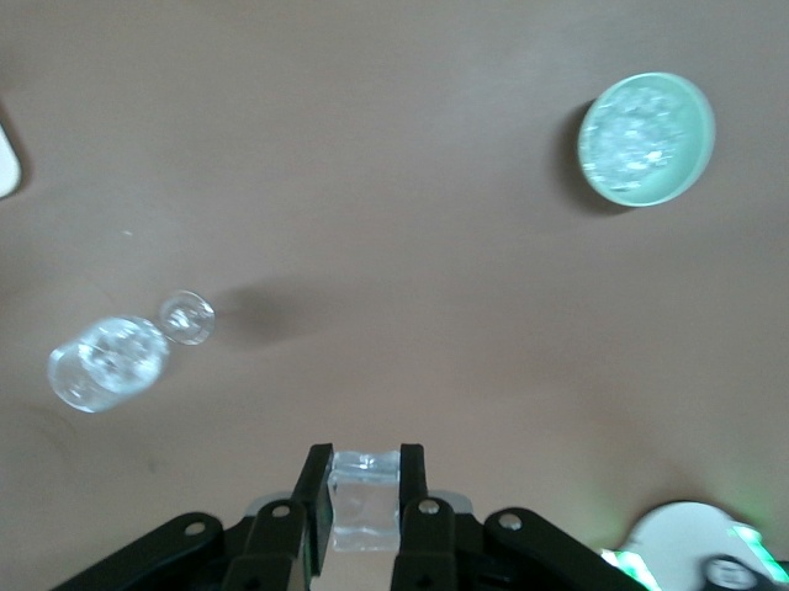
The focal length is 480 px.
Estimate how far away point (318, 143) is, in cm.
54.9
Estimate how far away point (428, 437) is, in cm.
63.0
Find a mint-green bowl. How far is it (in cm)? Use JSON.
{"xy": [670, 181], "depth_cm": 52.1}
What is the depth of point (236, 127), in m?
0.545
